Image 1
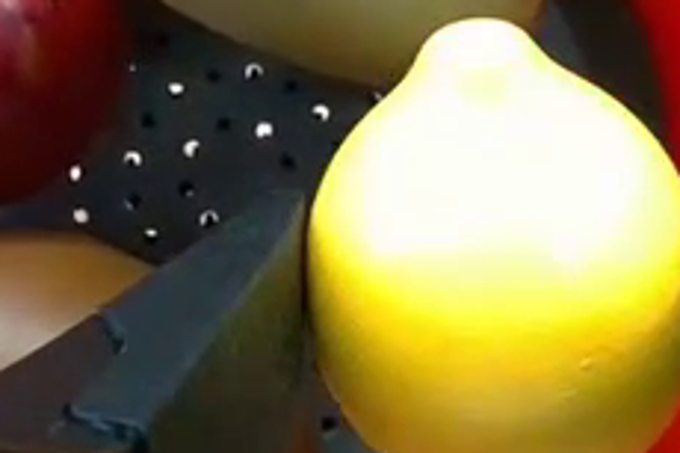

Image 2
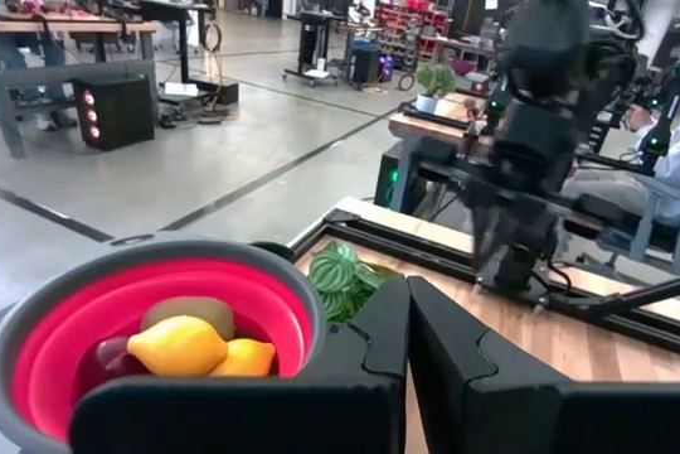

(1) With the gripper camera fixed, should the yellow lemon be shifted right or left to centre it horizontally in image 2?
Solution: right
